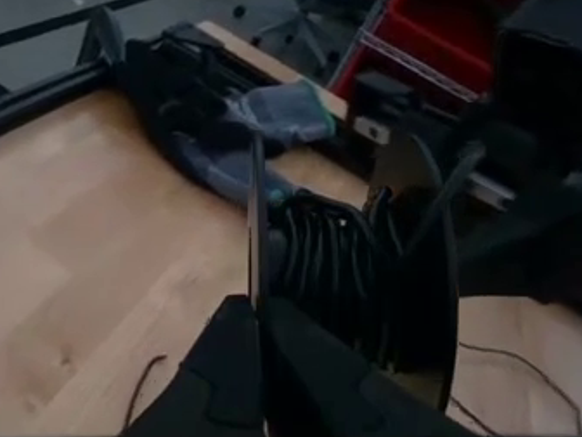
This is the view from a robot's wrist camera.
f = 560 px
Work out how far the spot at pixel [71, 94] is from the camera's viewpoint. 0.488 m.
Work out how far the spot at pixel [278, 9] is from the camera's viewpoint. 3.721 m.
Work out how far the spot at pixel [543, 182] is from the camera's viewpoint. 0.257 m.
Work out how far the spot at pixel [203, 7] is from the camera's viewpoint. 3.134 m.
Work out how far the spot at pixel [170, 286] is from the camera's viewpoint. 0.384 m.
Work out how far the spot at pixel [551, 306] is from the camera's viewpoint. 0.636 m.
